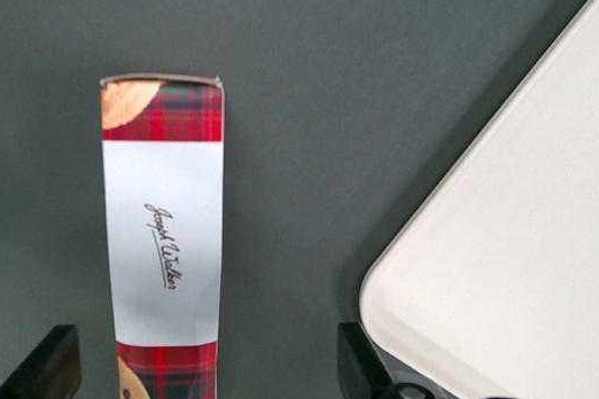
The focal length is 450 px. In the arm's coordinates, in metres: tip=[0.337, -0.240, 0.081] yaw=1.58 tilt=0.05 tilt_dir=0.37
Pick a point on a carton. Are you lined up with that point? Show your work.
Carton: at (163, 258)
Spot straight below the gripper: (204, 324)
Error right in the picture ≈ -0.013 m
Error up in the picture ≈ 0.029 m
Picture right, in the arm's axes = (cos(yaw), sin(yaw)) = (cos(1.58), sin(1.58)) = (-0.009, 1.000)
Picture up, in the arm's axes = (-sin(yaw), cos(yaw)) = (-1.000, -0.009)
Move = error right · picture right + error up · picture up = -0.013 · (-0.009, 1.000) + 0.029 · (-1.000, -0.009) = (-0.029, -0.013) m
Goal = tip + move = (0.337, -0.240) + (-0.029, -0.013) = (0.308, -0.253) m
Distance to move = √((-0.029)² + (-0.013)²) = 0.032 m
Lined up (within 0.02 m)? 0.032 ≥ 0.02, so no
